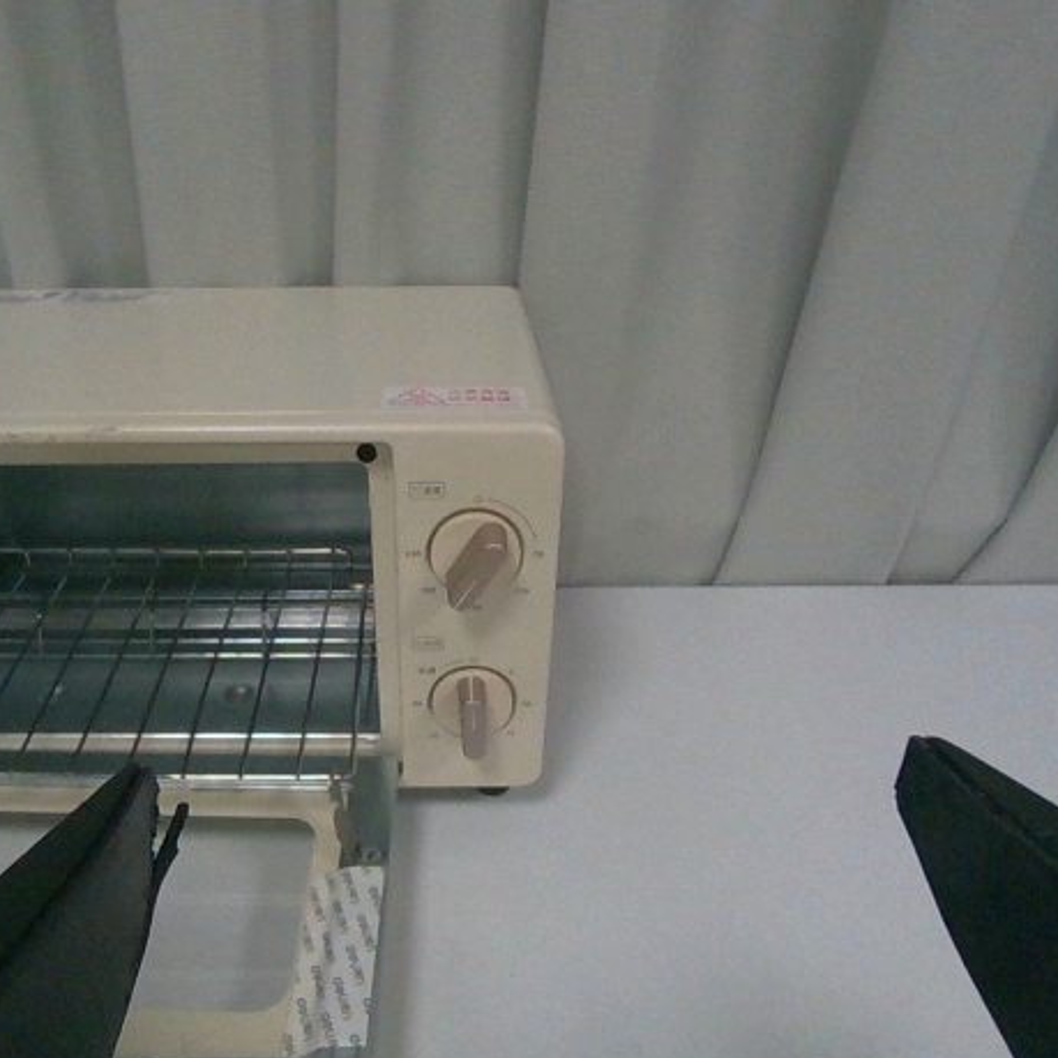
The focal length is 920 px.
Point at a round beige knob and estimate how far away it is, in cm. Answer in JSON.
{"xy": [475, 552], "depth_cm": 34.6}
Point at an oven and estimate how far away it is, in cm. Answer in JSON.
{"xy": [19, 542], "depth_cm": 53.8}
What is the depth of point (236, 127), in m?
0.45
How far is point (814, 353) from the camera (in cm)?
49.9
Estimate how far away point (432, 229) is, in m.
0.49
